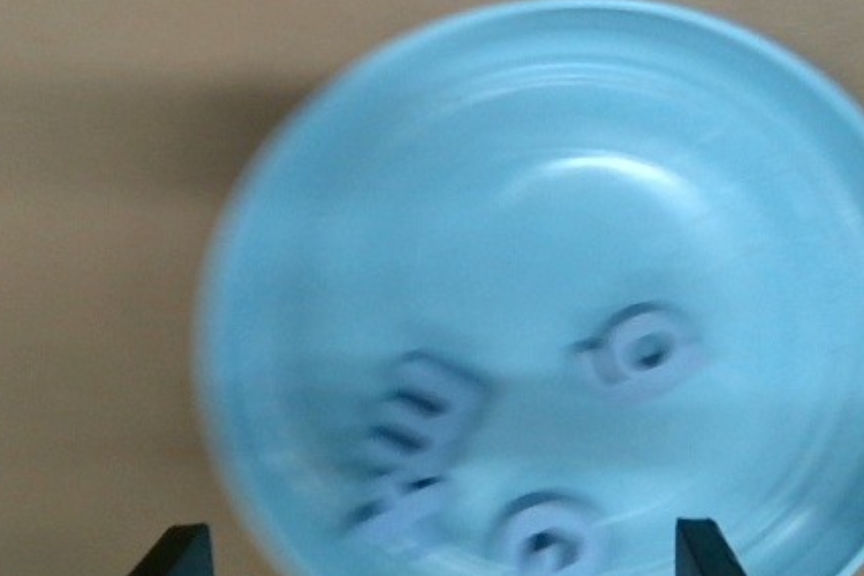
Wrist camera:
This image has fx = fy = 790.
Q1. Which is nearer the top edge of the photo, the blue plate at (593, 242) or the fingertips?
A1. the blue plate at (593, 242)

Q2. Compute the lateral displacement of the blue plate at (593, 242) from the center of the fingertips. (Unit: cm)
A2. 3.8 to the right

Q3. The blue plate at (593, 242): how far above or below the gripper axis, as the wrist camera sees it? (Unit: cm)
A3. 5.5 up

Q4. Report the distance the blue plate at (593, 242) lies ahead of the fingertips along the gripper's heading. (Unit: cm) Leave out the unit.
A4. 6.1

